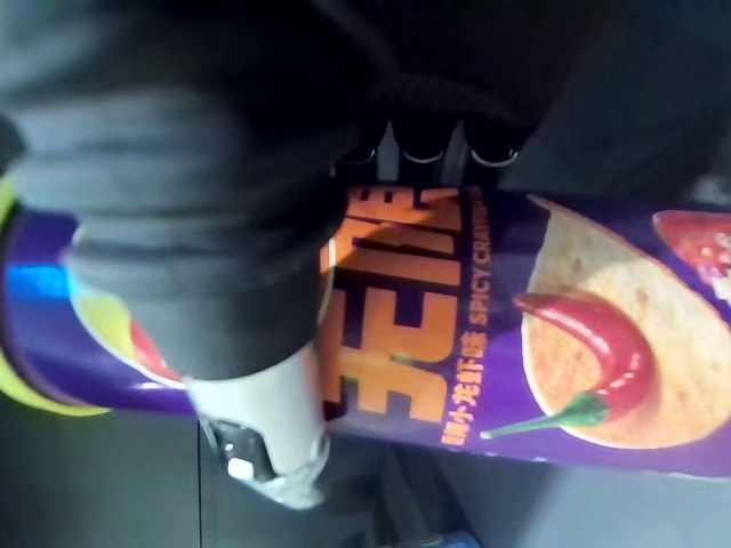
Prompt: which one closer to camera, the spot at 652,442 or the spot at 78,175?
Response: spot at 78,175

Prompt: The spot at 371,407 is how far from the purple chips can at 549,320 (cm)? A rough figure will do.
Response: 5

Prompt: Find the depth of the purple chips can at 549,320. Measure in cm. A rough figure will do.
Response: 8

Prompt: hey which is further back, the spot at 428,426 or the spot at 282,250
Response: spot at 428,426

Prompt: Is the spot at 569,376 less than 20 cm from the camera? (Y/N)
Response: Y

